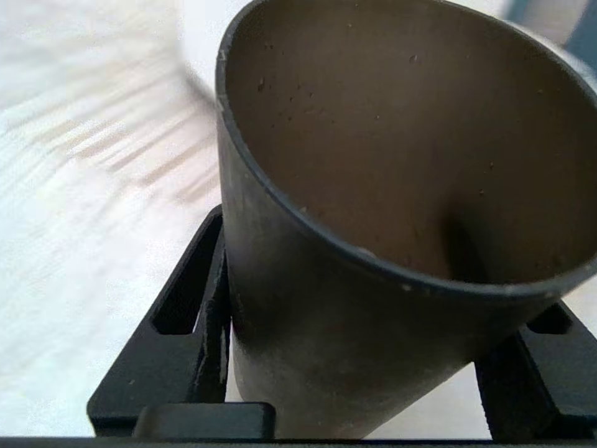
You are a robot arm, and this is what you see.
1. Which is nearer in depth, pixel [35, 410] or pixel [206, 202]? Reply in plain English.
I'd say pixel [35, 410].
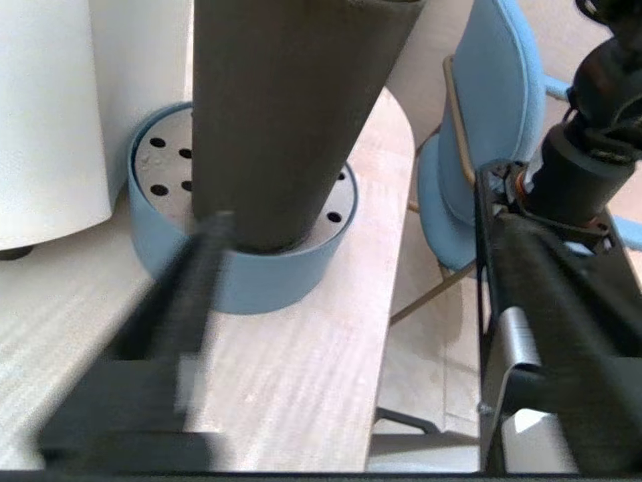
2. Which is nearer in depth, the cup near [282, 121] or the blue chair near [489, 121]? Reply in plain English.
I'd say the cup.
